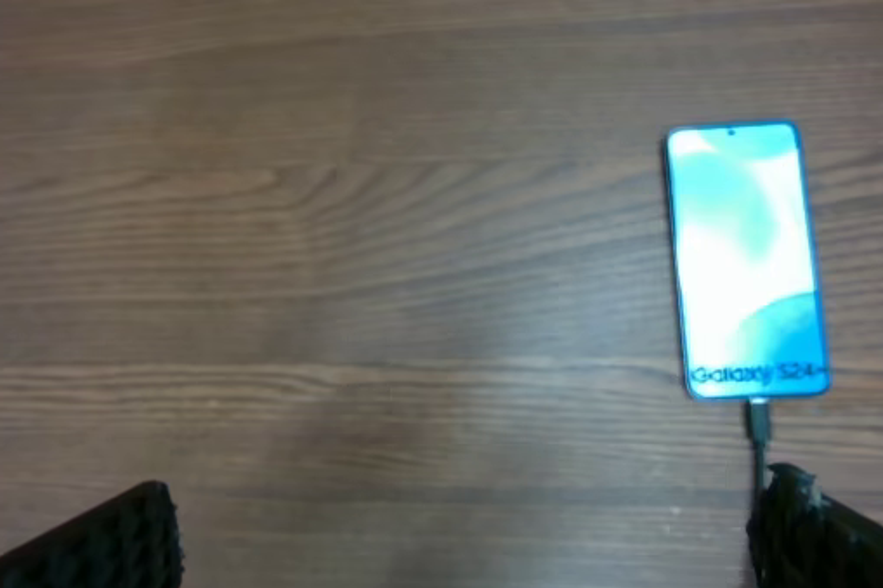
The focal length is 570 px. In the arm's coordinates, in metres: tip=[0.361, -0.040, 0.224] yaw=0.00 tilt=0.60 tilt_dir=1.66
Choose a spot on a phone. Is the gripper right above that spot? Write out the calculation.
Phone: at (743, 233)
Where the gripper would land: (471, 428)
Error right in the picture ≈ 0.153 m
Error up in the picture ≈ 0.111 m
Picture right, in the arm's axes = (cos(yaw), sin(yaw)) = (cos(0.00), sin(0.00)) = (1.000, 0.000)
Picture up, in the arm's axes = (-sin(yaw), cos(yaw)) = (0.000, 1.000)
Move = error right × picture right + error up × picture up = 0.153 × (1.000, 0.000) + 0.111 × (0.000, 1.000) = (0.153, 0.111) m
New position = tip + move = (0.361, -0.040) + (0.153, 0.111) = (0.514, 0.071) m
Length of the move = √(0.153² + 0.111²) = 0.189 m
Lined up (within 0.02 m)? 0.189 ≥ 0.02, so no
